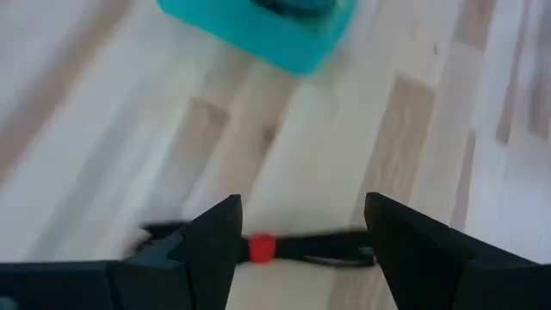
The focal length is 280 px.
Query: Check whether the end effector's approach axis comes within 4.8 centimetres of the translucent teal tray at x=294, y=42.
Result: no
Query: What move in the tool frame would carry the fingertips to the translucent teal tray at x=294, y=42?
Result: 0.3 centimetres right; 6.7 centimetres up; 15.9 centimetres forward
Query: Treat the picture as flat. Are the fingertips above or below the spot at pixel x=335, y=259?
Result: above
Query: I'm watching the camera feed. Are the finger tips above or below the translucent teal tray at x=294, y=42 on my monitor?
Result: below
